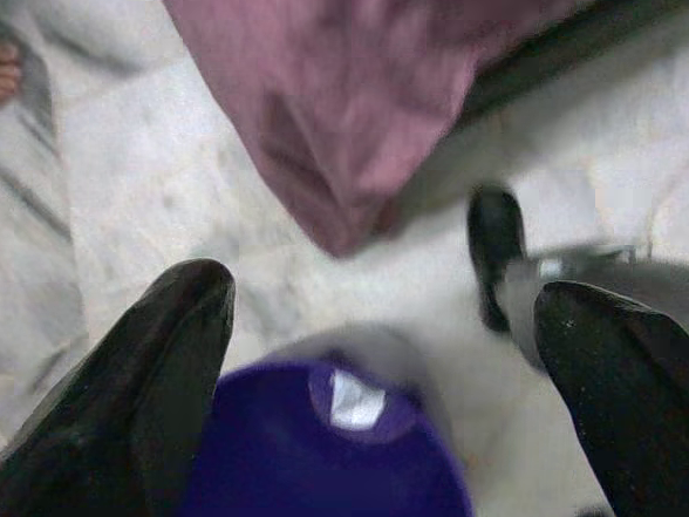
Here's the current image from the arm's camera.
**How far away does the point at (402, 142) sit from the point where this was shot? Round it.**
I'd estimate 26 cm.

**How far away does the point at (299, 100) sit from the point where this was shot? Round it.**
I'd estimate 24 cm.

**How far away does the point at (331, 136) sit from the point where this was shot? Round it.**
I'd estimate 26 cm.

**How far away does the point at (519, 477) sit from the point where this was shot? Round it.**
I'd estimate 62 cm.

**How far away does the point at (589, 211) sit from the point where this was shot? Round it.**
I'd estimate 59 cm.

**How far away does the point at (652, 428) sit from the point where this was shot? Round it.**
I'd estimate 7 cm.

